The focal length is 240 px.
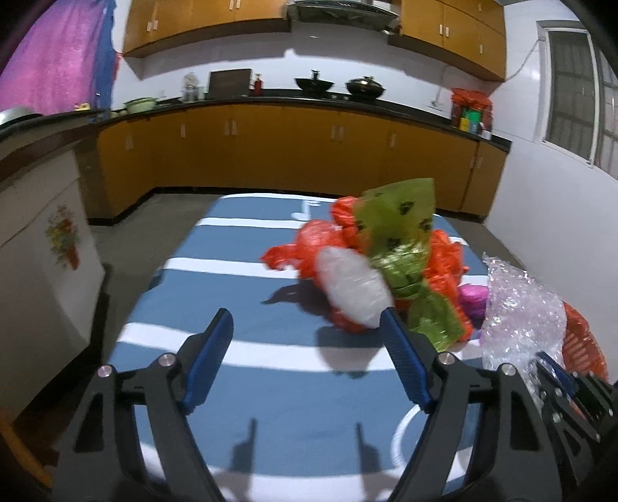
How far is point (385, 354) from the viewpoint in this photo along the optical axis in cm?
22.3

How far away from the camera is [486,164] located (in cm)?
150.9

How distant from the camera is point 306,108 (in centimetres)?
141.8

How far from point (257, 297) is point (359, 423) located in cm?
18.4

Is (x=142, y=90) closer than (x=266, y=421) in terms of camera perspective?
No

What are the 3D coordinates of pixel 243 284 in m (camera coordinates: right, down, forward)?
(-0.083, 0.042, 0.296)

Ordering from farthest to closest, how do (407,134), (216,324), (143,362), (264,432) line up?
(407,134) → (143,362) → (264,432) → (216,324)

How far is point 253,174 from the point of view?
1.70 metres

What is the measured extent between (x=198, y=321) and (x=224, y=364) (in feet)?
0.21

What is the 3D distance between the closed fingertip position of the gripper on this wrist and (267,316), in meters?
0.14

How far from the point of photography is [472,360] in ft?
0.68

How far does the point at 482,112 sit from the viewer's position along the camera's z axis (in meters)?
1.50

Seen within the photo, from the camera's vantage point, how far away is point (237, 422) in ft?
0.51

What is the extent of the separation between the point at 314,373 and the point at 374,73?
7.666 feet

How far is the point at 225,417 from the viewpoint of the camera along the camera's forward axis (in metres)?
0.16

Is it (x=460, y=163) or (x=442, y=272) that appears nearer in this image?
(x=442, y=272)

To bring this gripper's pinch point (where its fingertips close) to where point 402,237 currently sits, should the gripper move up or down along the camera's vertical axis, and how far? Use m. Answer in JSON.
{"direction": "up", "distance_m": 0.050}

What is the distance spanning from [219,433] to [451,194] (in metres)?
2.13

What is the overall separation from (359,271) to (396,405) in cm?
13.3

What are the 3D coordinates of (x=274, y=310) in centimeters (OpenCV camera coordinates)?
(-3.8, 6.7, 26.7)

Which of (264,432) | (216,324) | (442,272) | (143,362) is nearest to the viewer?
(216,324)

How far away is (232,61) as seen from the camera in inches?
62.39

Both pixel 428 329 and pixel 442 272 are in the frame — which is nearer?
pixel 428 329

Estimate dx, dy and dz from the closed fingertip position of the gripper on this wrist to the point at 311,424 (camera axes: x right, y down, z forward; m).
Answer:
(0.003, 0.109, 0.029)

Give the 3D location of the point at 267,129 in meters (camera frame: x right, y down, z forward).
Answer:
(-0.288, -0.865, 1.506)

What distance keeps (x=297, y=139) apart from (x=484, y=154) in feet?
5.13

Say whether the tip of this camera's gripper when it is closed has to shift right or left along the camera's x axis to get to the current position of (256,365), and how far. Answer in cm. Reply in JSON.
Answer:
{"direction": "left", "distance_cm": 4.9}
